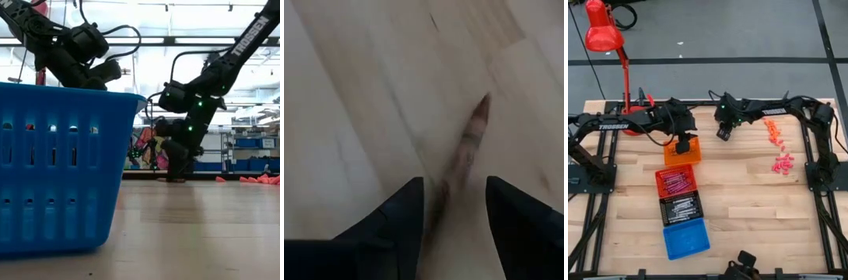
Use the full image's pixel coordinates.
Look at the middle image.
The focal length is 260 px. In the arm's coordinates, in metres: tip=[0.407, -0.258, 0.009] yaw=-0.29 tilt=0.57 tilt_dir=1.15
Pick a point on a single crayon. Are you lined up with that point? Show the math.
Single crayon: pixel (469, 142)
Where the gripper would land: (455, 187)
Gap right in the picture ≈ 0.007 m
Gap up in the picture ≈ 0.020 m
Picture right, in the arm's axes = (cos(yaw), sin(yaw)) = (cos(-0.29), sin(-0.29)) = (0.958, -0.286)
Picture up, in the arm's axes = (-sin(yaw), cos(yaw)) = (0.286, 0.958)
Move = gap right · picture right + gap up · picture up = 0.007 · (0.958, -0.286) + 0.020 · (0.286, 0.958) = (0.012, 0.017) m
Target = tip + move = (0.407, -0.258) + (0.012, 0.017) = (0.419, -0.241) m
Length of the move = √(0.012² + 0.017²) = 0.021 m
Lined up (within 0.02 m)? 0.021 ≥ 0.02, so no
